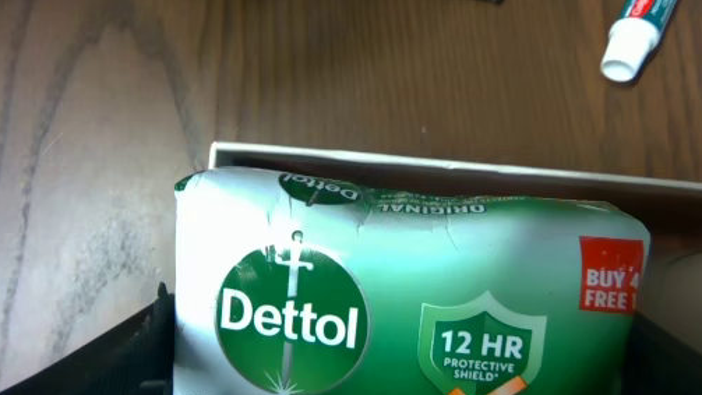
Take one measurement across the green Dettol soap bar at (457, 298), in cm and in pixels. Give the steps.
Actual span ≈ 7.9 cm
Endpoints: (176, 295), (635, 301)
Span in the image = √((635 − 176)² + (301 − 295)²) = 459 px
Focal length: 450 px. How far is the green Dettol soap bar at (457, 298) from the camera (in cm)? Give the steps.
Depth = focal length × actual span / span in the image = 450 × 7.9 / 459 = 7.7 cm
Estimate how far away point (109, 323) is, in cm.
18.1
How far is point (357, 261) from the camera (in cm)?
7.5
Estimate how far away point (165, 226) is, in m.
0.190
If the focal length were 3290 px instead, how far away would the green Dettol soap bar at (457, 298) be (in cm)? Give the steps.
Depth = focal length × actual span / span in the image = 3290 × 7.9 / 459 = 56.6 cm
